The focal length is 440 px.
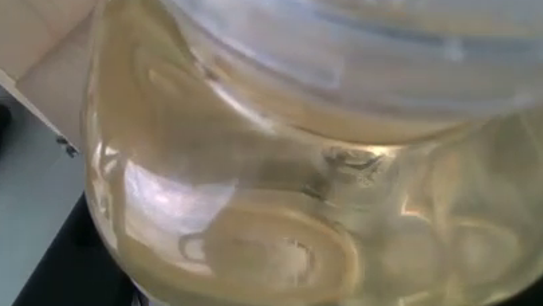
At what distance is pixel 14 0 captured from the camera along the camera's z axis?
0.734m

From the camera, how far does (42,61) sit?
80.5 centimetres

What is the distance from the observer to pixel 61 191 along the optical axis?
165.9 centimetres

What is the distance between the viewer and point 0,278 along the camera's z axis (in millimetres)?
1506

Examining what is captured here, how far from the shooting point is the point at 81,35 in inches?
31.72

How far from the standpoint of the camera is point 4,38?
74.8 centimetres

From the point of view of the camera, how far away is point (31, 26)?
0.771 meters
